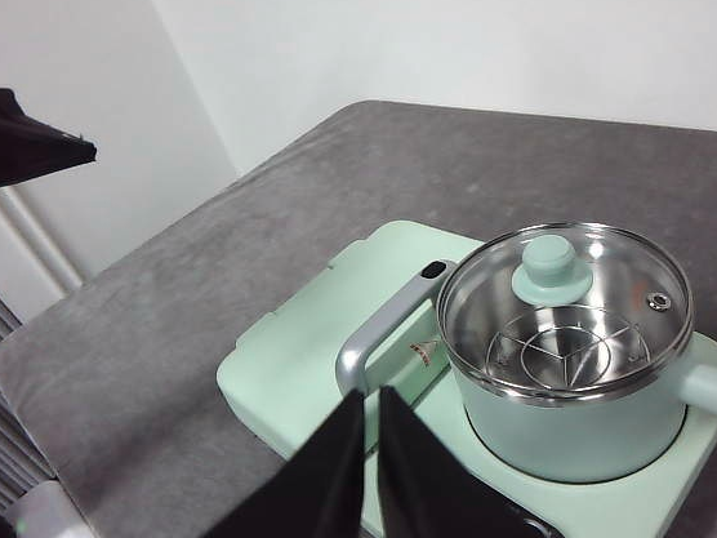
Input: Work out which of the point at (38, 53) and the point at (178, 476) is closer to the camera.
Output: The point at (178, 476).
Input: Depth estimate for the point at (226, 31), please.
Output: Around 1.34 m.
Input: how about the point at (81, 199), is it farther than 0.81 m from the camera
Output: Yes.
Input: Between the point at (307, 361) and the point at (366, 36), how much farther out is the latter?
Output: Around 0.56 m.
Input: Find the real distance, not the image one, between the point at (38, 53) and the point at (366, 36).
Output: Around 0.73 m.
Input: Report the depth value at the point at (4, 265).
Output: Around 1.35 m.
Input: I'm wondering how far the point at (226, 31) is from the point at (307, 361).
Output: Around 1.08 m.
